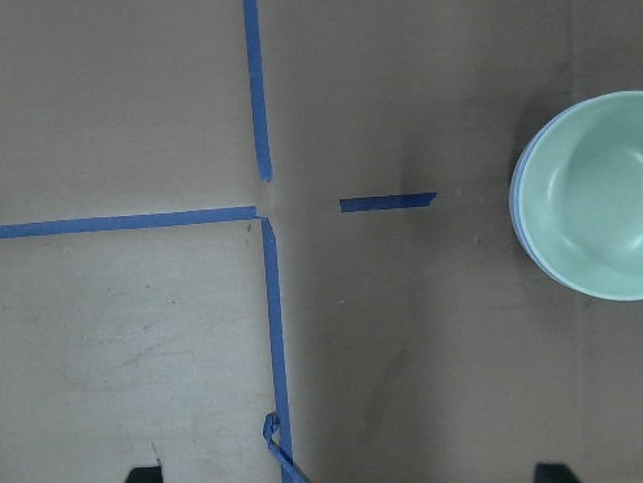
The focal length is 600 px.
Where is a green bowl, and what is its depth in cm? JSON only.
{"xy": [616, 184], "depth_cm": 44.9}
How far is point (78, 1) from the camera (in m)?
0.44
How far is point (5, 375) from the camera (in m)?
0.47
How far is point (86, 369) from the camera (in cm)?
47.4
